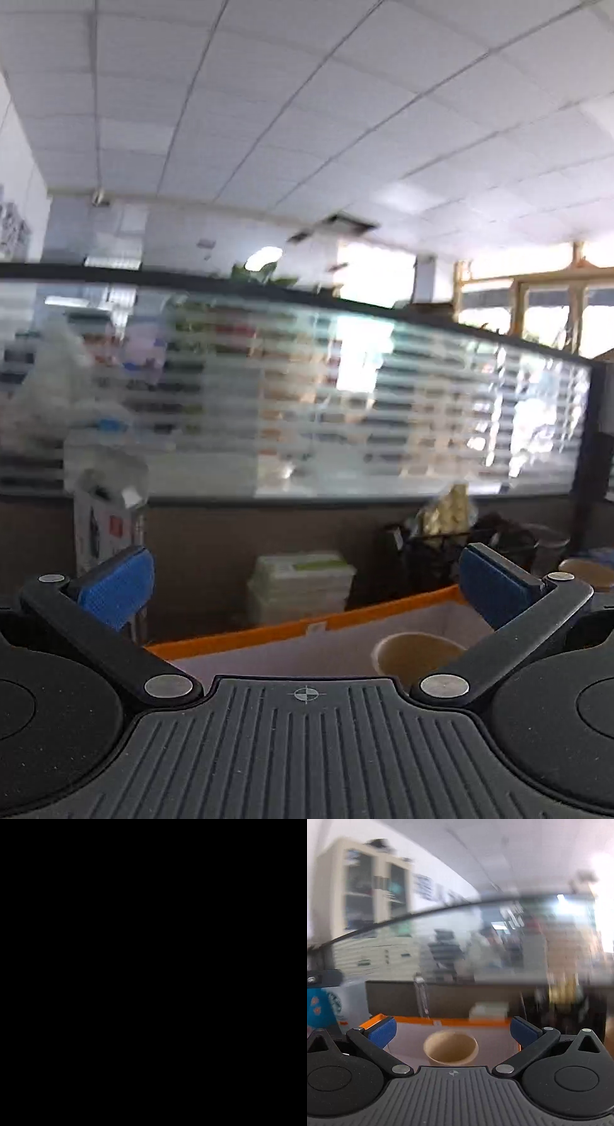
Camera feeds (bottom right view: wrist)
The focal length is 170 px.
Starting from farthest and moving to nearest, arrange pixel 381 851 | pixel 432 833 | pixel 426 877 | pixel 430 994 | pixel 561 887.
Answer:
pixel 561 887
pixel 426 877
pixel 432 833
pixel 381 851
pixel 430 994

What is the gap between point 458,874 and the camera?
3492mm

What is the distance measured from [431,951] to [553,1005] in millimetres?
357

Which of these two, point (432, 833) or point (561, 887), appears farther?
point (561, 887)

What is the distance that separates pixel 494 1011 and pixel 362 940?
56.8 centimetres

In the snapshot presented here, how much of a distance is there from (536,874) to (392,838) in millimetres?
3333

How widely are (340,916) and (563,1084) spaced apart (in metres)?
1.128

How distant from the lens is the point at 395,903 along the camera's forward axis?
1271mm

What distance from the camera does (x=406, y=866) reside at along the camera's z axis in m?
1.355

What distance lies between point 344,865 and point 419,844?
1890 millimetres

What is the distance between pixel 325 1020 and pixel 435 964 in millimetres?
461

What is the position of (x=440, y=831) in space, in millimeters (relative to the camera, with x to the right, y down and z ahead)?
(-250, -1970, 1868)

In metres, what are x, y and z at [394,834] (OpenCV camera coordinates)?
(-0.836, -1.818, 1.665)

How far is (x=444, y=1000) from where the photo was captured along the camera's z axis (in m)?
0.503

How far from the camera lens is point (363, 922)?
0.999m

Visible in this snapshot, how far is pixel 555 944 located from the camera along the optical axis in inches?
14.48

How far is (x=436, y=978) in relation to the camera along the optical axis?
51.0 cm

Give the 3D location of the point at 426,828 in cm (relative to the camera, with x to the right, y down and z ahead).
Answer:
(-42.9, -194.7, 174.9)

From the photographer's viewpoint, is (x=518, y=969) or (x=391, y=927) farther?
(x=391, y=927)

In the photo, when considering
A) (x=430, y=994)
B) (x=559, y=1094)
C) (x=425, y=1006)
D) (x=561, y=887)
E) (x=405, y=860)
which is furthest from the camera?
(x=561, y=887)

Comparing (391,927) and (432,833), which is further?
(432,833)

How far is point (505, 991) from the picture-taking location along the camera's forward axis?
42.9cm

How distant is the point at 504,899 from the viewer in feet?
1.303
